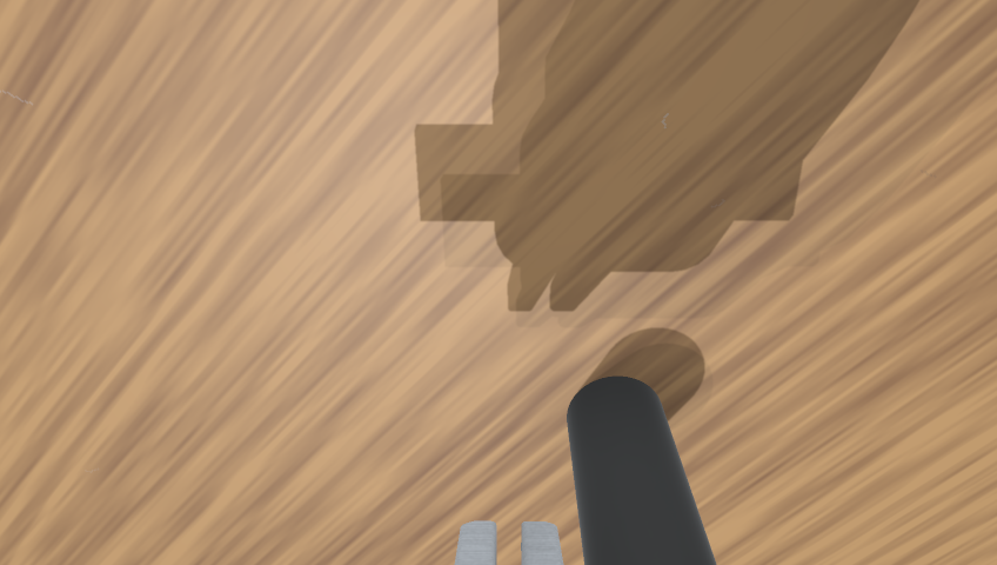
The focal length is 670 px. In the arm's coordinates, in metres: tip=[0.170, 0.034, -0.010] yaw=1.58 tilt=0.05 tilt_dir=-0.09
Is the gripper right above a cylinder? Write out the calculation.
Cylinder: pixel (631, 479)
Where the gripper would land: (509, 347)
Error right in the picture: about 0.029 m
Error up in the picture: about -0.009 m
Picture right, in the arm's axes = (cos(yaw), sin(yaw)) = (cos(1.58), sin(1.58)) = (-0.009, 1.000)
Picture up, in the arm's axes = (-sin(yaw), cos(yaw)) = (-1.000, -0.009)
Move = error right * picture right + error up * picture up = 0.029 * (-0.009, 1.000) + (-0.009) * (-1.000, -0.009) = (0.009, 0.029) m
New position = tip + move = (0.170, 0.034) + (0.009, 0.029) = (0.179, 0.063) m
Distance to move = sqrt(0.009^2 + 0.029^2) = 0.030 m
Lined up (within 0.02 m)? 0.030 >= 0.02, so no
